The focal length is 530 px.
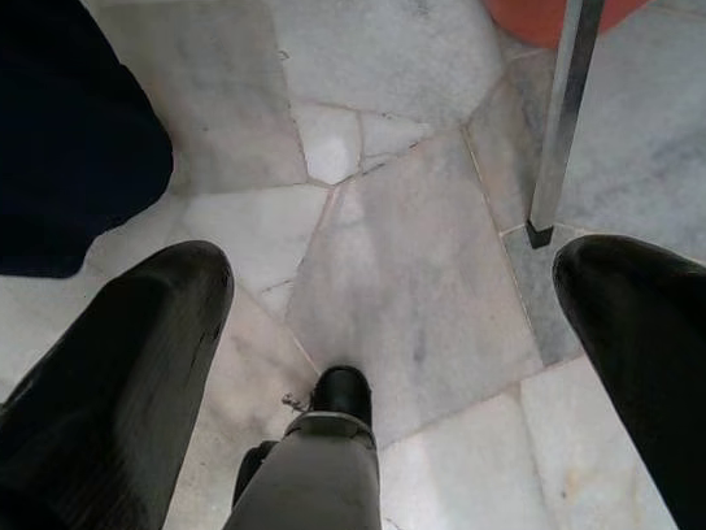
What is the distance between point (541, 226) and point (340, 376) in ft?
0.950

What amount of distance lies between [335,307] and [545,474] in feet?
1.039

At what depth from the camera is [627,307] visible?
81 millimetres

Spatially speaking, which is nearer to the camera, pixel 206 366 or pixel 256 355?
pixel 206 366

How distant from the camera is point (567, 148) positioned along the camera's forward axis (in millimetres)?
513

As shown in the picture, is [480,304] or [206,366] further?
[480,304]

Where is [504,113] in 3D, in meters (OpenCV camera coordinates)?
(0.185, -0.184, 0.645)

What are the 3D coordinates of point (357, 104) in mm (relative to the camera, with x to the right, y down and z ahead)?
(6, -199, 653)

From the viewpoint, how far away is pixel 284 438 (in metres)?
0.325

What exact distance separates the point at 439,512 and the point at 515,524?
0.295 feet

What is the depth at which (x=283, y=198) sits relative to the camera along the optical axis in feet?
2.121

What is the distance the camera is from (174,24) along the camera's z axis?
0.668m

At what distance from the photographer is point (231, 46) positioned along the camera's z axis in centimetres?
66.3

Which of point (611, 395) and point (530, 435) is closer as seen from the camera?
point (611, 395)

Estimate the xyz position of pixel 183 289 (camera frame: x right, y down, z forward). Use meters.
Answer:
(-0.025, 0.004, 0.075)

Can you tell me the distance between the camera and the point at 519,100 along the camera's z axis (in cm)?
64.5

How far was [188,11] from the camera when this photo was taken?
2.193ft

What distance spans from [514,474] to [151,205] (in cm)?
55.0

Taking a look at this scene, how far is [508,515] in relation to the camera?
0.616 meters

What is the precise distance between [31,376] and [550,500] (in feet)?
2.207

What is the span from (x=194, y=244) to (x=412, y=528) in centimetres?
62.0
